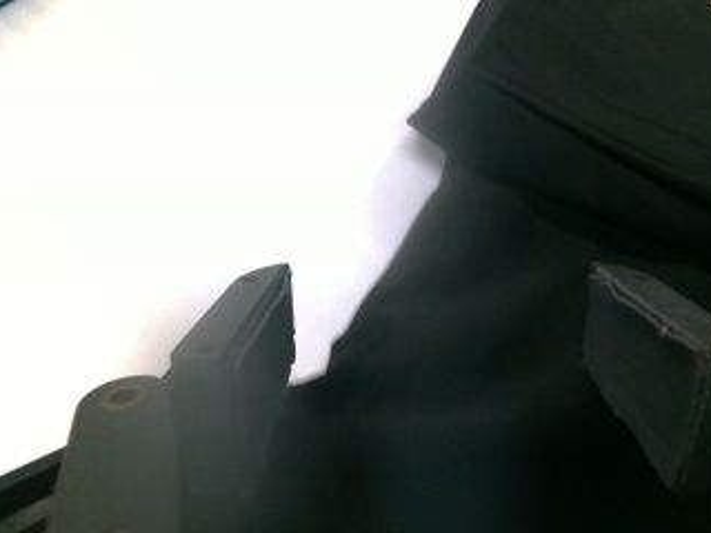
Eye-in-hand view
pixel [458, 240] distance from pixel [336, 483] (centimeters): 7.9
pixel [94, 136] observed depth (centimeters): 21.1
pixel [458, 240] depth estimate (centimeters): 15.0
